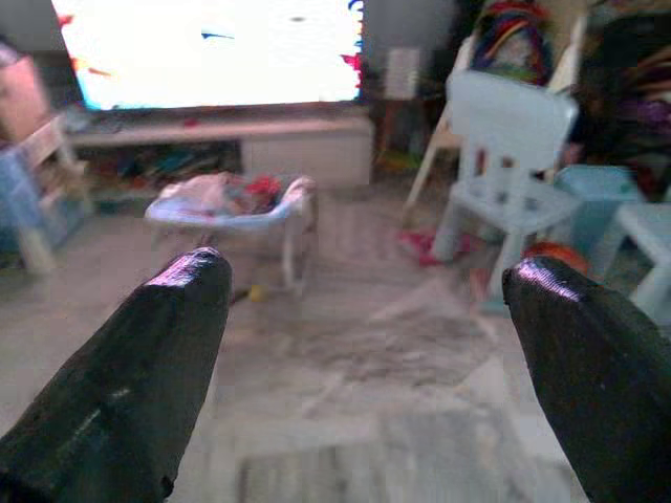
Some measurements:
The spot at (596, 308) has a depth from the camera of 7.2 cm.
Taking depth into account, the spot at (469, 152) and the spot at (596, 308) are 127.7 cm apart.
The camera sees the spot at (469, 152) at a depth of 126.3 cm.
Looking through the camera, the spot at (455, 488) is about 87.0 cm away.
